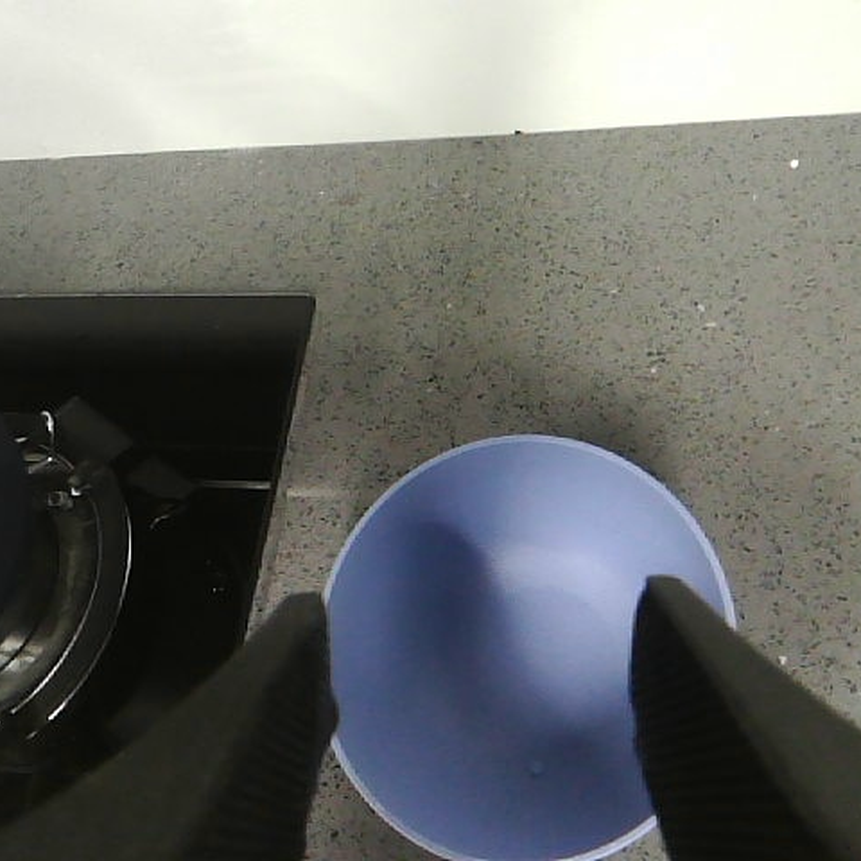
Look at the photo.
To touch the light blue bowl near 512,684, the robot must shift its gripper 0.014 m to the right, 0.158 m down and 0.197 m forward.
